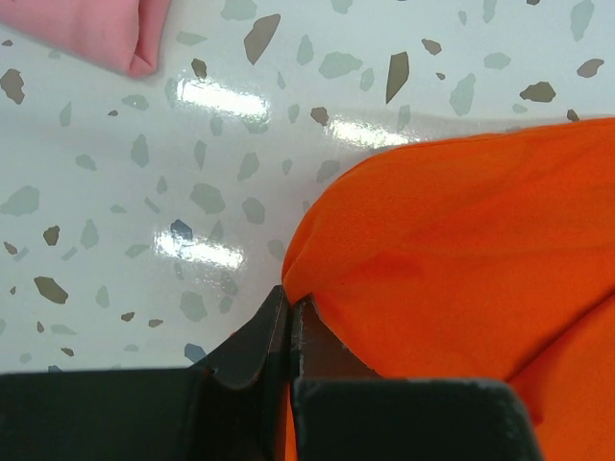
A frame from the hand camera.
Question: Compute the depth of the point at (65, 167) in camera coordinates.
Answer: 20cm

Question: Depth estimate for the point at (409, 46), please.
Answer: 20cm

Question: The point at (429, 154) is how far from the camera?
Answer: 19cm

